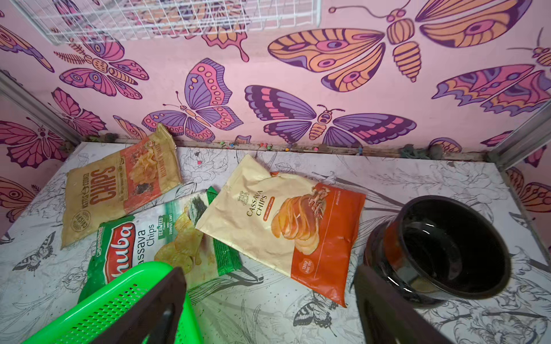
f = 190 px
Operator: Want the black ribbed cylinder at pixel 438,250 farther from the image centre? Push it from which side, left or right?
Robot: left
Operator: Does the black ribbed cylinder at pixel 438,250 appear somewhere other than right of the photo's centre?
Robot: no
